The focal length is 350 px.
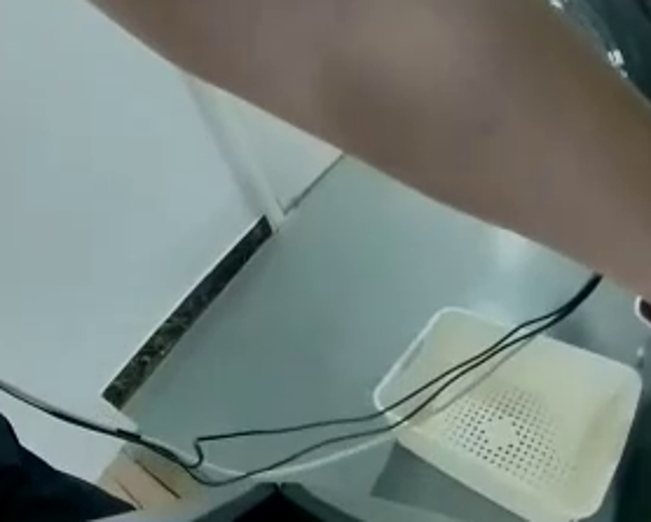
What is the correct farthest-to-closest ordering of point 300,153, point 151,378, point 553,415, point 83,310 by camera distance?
point 300,153
point 151,378
point 83,310
point 553,415

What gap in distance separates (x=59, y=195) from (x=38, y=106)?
0.253 meters

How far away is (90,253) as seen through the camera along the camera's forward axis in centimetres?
87.4

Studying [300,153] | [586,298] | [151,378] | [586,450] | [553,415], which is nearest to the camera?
[586,450]

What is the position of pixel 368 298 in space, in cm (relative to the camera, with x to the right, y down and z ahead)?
(12.2, 10.3, 97.8)

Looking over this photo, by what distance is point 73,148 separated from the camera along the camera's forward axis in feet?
2.717

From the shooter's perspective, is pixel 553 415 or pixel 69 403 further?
pixel 69 403

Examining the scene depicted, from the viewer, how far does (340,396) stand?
0.749m

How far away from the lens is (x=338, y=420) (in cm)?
70.0

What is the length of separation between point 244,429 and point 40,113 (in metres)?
0.987

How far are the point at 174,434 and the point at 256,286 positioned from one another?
564 mm

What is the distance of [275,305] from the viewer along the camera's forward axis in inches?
42.43

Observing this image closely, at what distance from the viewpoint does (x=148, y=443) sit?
0.891 meters

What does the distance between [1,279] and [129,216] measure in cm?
41.3

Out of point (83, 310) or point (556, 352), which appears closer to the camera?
point (556, 352)

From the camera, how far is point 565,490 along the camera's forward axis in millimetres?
446

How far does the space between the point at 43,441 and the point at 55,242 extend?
0.568m

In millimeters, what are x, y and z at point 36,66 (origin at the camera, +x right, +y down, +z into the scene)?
(-753, -558, 723)

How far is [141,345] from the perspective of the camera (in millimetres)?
988

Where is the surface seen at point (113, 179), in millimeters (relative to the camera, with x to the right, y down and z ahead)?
(-616, -259, 930)

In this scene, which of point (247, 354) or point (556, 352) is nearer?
point (556, 352)

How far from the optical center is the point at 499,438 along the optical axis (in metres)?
0.552

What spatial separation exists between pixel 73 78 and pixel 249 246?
0.840 metres
